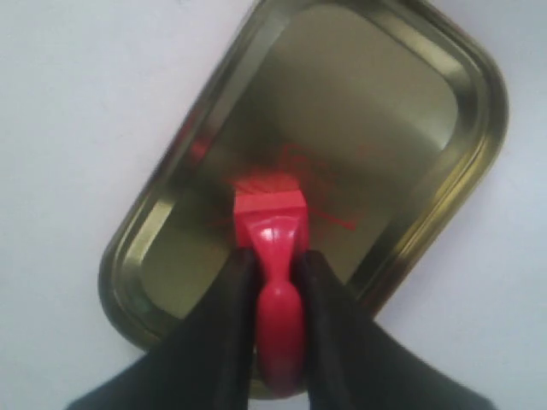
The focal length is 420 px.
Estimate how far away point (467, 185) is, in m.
0.145
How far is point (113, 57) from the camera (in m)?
0.131
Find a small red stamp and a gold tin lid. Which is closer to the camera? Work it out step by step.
Small red stamp: pixel (270, 209), depth ~ 11.5 cm
Gold tin lid: pixel (466, 145), depth ~ 14.2 cm
Comparison: 11.5 < 14.2
Answer: small red stamp
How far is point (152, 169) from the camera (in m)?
0.140
